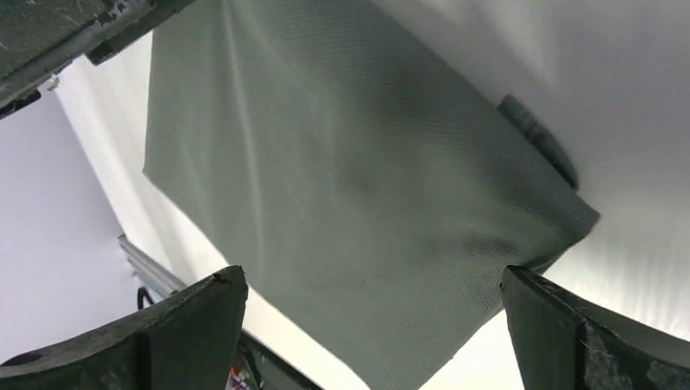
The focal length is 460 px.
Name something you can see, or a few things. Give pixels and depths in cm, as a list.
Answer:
- shirt (346, 172): 20.2 cm

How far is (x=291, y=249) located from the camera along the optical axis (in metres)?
0.259

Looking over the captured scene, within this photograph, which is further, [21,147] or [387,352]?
[21,147]

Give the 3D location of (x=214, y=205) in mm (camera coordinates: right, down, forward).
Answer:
(-84, 7, 299)

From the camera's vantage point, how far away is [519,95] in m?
0.144

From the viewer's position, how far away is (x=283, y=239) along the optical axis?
26.0 cm

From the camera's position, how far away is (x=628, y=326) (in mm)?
86

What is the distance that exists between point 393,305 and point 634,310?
10.3 cm

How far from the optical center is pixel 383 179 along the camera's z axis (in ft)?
0.614

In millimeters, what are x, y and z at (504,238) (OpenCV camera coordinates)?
(55, 15, 152)

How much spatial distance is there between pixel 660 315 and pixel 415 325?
101mm

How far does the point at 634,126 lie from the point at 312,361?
0.322m

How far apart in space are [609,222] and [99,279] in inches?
32.40

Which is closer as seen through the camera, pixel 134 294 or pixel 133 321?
pixel 133 321

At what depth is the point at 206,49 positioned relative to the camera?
24.0cm

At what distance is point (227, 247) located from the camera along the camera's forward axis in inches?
12.23

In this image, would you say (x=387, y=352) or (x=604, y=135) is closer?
(x=604, y=135)

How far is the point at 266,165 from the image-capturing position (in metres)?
0.247
